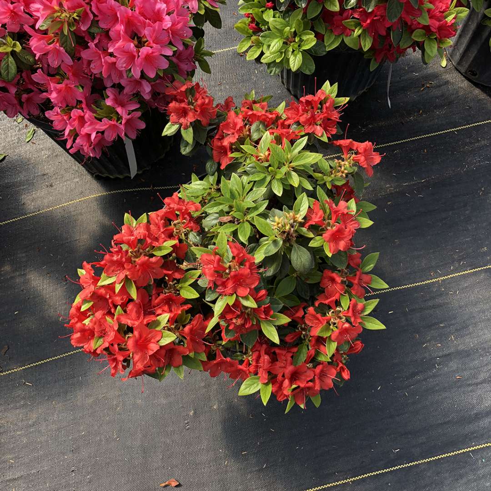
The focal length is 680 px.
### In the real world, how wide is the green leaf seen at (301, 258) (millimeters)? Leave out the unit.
34

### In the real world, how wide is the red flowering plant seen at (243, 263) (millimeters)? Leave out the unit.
510

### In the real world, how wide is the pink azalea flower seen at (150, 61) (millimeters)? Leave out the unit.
57

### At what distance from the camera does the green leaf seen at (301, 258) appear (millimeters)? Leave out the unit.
1074

